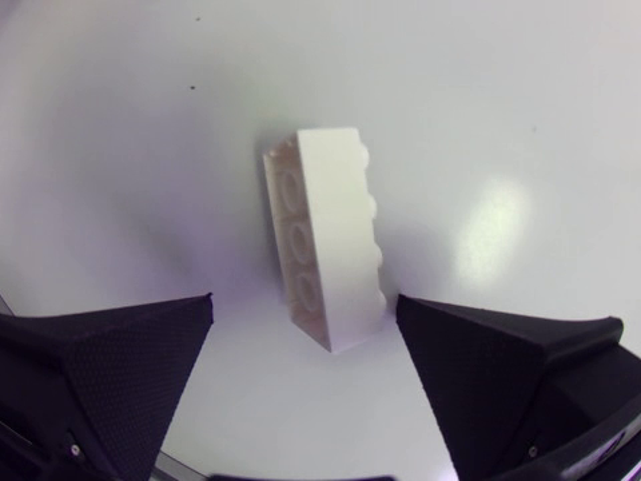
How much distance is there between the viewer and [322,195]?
0.254 feet

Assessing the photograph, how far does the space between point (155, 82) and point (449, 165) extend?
0.419 ft

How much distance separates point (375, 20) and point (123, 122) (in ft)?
0.388

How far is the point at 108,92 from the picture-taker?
0.108 meters

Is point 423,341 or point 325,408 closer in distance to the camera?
point 423,341

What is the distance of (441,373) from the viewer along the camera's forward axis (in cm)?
8.1

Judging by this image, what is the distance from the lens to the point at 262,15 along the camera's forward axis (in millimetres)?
98

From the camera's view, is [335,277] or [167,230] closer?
[335,277]

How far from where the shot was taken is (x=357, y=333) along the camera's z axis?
87 mm

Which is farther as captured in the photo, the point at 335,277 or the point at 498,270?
the point at 498,270

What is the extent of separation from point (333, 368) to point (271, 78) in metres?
0.121

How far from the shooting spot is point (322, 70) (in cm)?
10.1

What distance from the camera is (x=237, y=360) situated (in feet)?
0.416

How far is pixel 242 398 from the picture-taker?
0.131 meters

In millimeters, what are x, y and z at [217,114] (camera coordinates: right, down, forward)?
(-40, -49, 107)

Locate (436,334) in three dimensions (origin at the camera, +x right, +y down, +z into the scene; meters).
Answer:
(0.035, 0.029, 0.086)

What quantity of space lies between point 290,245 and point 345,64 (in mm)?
70

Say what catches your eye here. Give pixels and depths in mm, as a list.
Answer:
- long white brick (323, 233): 79 mm
